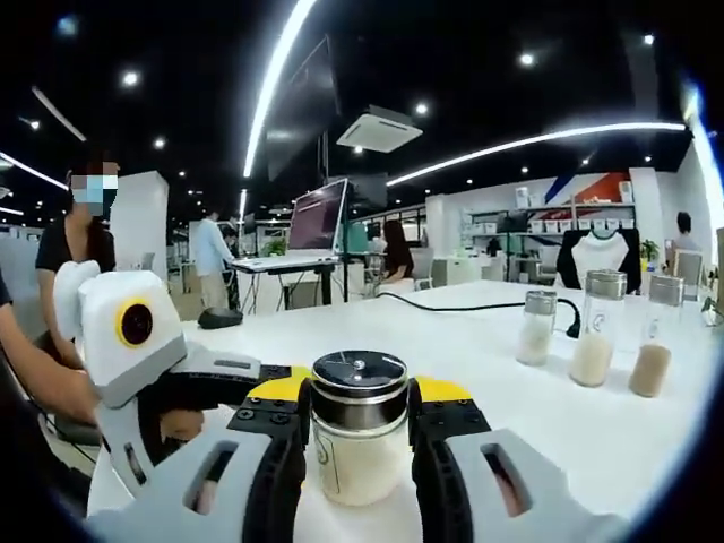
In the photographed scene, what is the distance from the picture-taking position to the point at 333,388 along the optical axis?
88 mm

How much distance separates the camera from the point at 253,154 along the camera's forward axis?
3.332 meters

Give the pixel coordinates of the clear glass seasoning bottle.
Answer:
(360, 453)

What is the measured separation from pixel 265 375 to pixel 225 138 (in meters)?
4.141

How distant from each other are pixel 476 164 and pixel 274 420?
5.652 metres

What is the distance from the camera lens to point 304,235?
0.824 meters

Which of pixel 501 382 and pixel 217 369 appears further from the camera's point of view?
pixel 501 382

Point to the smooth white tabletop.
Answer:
(634, 441)

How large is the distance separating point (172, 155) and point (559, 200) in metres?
7.631

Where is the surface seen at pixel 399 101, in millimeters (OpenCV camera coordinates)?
(527, -2238, 2529)

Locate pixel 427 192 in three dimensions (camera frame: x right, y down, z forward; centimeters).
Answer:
(161.0, -188.4, 535.5)

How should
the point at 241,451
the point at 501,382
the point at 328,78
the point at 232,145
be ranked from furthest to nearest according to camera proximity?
the point at 232,145 → the point at 328,78 → the point at 501,382 → the point at 241,451

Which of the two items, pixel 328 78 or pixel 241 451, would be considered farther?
pixel 328 78

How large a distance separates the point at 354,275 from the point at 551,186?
4.783m

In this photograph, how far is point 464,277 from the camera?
3.221 meters

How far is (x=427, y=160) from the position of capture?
4360mm

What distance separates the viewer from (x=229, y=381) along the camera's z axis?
0.126 m

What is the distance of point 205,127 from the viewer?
2501mm

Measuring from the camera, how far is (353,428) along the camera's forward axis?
0.277 ft
